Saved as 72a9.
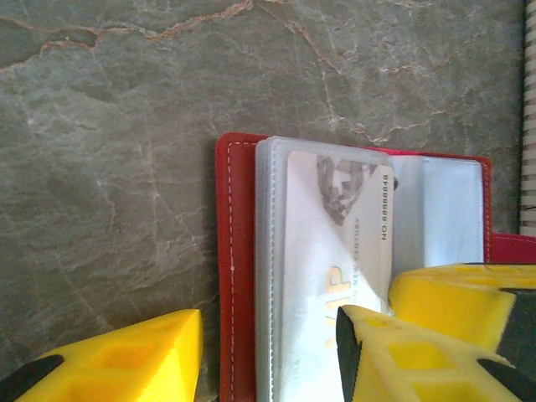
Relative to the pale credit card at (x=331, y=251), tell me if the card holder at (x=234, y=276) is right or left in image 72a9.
Left.

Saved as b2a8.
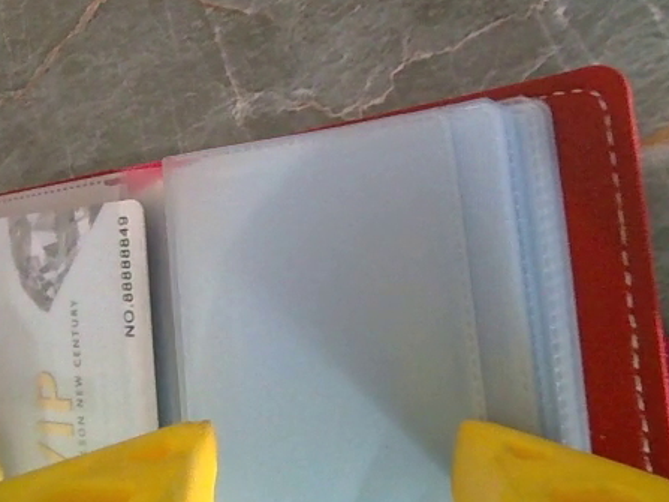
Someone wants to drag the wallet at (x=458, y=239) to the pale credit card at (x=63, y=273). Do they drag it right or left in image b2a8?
Left.

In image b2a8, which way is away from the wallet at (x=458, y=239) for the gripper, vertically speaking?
Down.

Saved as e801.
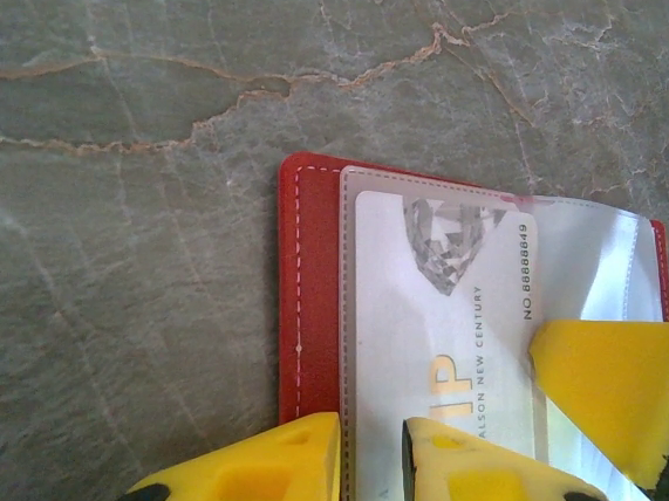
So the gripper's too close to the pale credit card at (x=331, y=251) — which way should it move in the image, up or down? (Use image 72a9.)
Down.

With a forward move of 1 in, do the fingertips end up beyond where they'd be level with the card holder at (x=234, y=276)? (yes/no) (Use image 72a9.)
Yes.

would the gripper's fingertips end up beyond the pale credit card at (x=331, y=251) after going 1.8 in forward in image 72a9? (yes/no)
Yes.

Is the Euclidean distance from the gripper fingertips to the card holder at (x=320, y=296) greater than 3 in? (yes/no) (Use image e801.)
No.

